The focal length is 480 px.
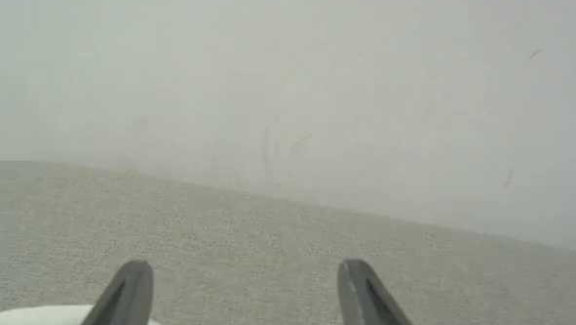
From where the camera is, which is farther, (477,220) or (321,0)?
(477,220)

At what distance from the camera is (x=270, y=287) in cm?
29.0

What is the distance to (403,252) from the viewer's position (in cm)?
35.0

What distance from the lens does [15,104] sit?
1.773 feet

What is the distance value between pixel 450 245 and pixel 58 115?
0.441 m

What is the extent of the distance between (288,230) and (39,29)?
0.351 m

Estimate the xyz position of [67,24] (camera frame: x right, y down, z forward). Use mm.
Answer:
(-228, -141, 493)

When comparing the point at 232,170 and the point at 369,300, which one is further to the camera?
the point at 232,170

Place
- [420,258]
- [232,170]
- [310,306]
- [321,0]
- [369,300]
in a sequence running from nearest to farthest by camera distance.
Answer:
[369,300] < [310,306] < [420,258] < [321,0] < [232,170]

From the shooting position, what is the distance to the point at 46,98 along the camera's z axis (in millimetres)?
534

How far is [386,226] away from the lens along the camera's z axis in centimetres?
38.2

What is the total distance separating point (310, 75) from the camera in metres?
0.498

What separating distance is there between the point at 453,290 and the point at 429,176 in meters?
0.243

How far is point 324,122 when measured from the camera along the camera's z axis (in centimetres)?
52.2

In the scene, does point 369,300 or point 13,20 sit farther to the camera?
point 13,20

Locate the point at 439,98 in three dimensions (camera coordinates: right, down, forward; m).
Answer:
(0.151, -0.063, 0.498)

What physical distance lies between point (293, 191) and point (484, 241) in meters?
0.238

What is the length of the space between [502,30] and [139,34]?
0.350 metres

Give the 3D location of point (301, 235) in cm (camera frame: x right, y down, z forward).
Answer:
(0.9, 5.6, 35.5)

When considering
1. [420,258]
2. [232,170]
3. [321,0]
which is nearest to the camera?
[420,258]

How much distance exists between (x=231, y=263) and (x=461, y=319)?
14.6cm

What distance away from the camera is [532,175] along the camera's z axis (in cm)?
52.9

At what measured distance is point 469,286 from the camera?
318mm
